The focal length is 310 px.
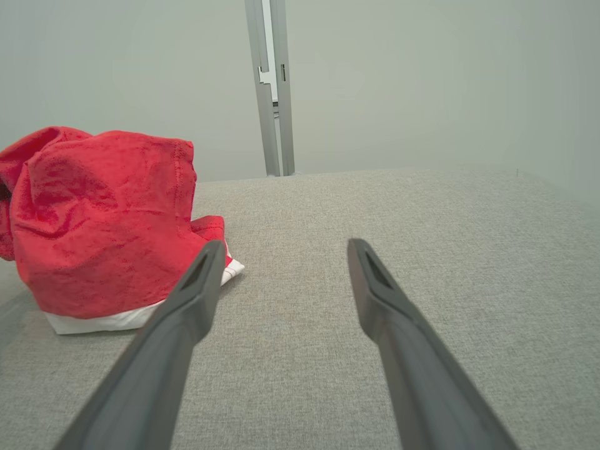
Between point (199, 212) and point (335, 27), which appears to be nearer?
point (199, 212)

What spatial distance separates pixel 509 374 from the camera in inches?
8.03

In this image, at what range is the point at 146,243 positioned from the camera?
22.4 centimetres

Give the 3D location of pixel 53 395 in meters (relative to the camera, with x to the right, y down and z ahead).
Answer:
(-0.169, 0.118, 0.194)

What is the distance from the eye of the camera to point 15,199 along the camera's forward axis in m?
0.21

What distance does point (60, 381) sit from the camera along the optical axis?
20.2cm

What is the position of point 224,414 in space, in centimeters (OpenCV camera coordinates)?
(-4.6, 11.8, 18.8)

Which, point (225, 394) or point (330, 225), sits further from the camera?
point (330, 225)

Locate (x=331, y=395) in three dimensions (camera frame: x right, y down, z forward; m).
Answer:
(0.020, 0.108, 0.196)

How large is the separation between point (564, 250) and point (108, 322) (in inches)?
16.04

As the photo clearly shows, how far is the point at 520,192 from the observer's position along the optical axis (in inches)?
16.13

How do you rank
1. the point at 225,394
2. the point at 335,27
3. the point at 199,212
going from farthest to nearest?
the point at 335,27
the point at 199,212
the point at 225,394

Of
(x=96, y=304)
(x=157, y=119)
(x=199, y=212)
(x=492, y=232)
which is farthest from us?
(x=157, y=119)

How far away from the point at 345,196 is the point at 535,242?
7.95 inches

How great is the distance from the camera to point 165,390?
6.0 cm

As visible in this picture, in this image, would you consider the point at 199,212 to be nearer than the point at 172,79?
Yes

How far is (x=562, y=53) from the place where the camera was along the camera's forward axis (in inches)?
26.58

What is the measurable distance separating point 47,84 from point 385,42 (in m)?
0.78

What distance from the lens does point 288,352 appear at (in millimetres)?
219

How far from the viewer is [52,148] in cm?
20.6

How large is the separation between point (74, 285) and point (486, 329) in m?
0.30

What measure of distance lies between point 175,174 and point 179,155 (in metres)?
0.02

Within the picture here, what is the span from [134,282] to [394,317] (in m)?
0.21
